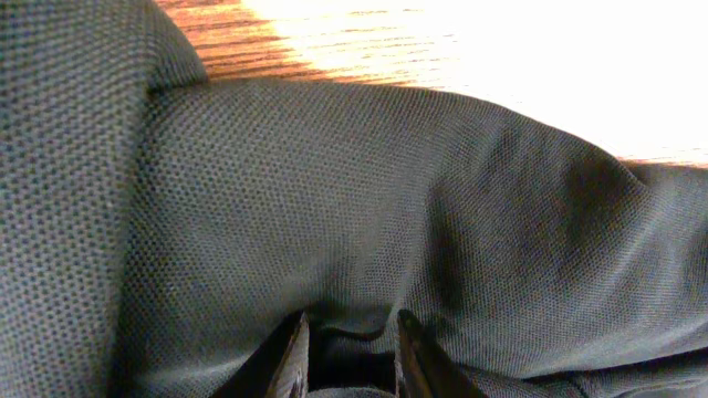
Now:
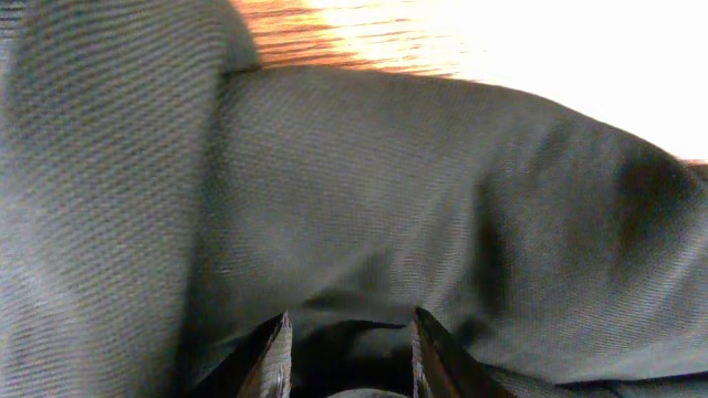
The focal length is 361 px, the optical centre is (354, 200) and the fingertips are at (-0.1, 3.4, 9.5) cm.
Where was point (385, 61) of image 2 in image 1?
[338, 70]
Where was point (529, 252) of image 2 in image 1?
[483, 253]
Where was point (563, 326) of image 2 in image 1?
[519, 324]
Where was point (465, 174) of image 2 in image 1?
[417, 177]
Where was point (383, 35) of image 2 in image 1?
[334, 46]
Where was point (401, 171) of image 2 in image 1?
[351, 178]
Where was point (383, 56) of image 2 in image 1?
[335, 66]
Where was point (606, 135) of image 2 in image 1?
[552, 137]
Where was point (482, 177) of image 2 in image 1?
[435, 180]
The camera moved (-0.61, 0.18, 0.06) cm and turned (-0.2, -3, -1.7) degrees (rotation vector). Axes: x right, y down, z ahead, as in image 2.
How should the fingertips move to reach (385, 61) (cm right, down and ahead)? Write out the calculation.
In image 1: (338, 70)
Lens distortion: small
With the camera's turn undone = (338, 70) rotated by (0.2, 3, 1.7) degrees = (361, 69)
Shift in x = 361 − 385 = -24 px
Pixels from centre = 361 − 354 = 7 px
Depth = (focal length × move right − pixels from centre × move ahead) / shift = (361 × (-0.61) − 7 × 0.06) / (-24) = (-220.21 − 0.42) / (-24) = -220.63 / (-24) = 9.2 cm
Right of the camera = (x − centre x) × depth / focal length = (385 − 354) × 9.2 / 361 = 0.8 cm
Down from the camera = (y − centre y) × depth / focal length = (61 − 200) × 9.2 / 361 = -3.5 cm
Offset = (right, down, depth) − fingertips = (0.8, -3.5, 9.2) − (-0.1, 3.4, 9.5) = (0.9, -6.9, -0.3) cm
Is that point where the fingertips would close? no
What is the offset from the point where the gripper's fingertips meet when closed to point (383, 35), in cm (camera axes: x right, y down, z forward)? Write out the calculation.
In image 1: (334, 46)
Lens distortion: small
With the camera's turn undone = (334, 46) rotated by (0.2, 3, 1.7) degrees = (357, 44)
Shift in x = 357 − 383 = -26 px
Pixels from centre = 357 − 354 = 3 px
Depth = (focal length × move right − pixels from centre × move ahead) / shift = (361 × (-0.61) − 3 × 0.06) / (-26) = (-220.21 − 0.18) / (-26) = -220.39 / (-26) = 8.5 cm
Right of the camera = (x − centre x) × depth / focal length = (383 − 354) × 8.5 / 361 = 0.7 cm
Down from the camera = (y − centre y) × depth / focal length = (35 − 200) × 8.5 / 361 = -3.9 cm
Offset = (right, down, depth) − fingertips = (0.7, -3.9, 8.5) − (-0.1, 3.4, 9.5) = (0.8, -7.3, -1.0) cm
Is that point where the fingertips would close? no
